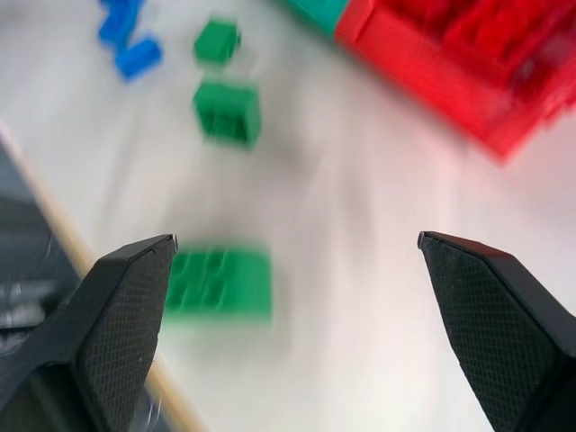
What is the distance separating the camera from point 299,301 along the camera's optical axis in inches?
6.85

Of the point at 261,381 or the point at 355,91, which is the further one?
the point at 355,91

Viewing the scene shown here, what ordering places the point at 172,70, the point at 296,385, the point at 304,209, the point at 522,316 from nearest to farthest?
the point at 522,316 → the point at 296,385 → the point at 304,209 → the point at 172,70

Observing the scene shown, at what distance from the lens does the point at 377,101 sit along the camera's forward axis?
228 mm

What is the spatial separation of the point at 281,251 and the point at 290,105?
100 mm

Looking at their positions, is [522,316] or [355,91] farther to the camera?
[355,91]

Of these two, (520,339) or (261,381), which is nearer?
(520,339)

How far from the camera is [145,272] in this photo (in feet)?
0.27

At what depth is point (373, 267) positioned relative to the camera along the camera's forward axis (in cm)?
18.1

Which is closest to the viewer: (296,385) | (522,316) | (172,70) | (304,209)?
(522,316)

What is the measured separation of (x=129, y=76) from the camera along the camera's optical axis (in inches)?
9.59

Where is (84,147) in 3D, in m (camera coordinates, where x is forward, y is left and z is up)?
(0.225, 0.127, 0.043)

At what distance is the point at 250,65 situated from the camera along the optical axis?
24.8 cm

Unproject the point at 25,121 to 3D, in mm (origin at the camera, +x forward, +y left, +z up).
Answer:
(233, 170, 62)

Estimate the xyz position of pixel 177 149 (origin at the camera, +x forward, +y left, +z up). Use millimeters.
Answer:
(220, 65, 40)

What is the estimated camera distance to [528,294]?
0.07 meters

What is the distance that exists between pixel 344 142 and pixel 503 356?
16.5cm

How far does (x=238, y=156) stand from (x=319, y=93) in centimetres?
7.0

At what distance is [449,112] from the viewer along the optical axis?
0.20 metres

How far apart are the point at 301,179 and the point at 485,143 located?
0.10m

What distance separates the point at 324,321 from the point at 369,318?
2.2cm

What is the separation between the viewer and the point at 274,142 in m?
0.22

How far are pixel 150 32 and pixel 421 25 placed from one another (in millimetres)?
193
